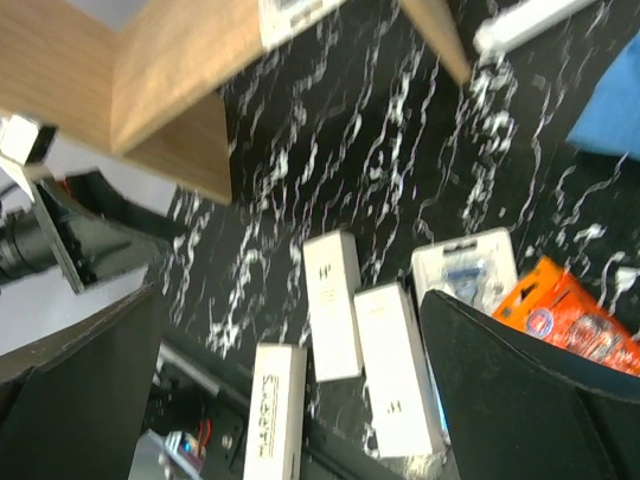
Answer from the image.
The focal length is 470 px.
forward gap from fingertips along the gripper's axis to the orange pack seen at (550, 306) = 132 mm
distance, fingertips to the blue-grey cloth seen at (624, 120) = 394 mm
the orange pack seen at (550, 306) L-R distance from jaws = 228 mm right
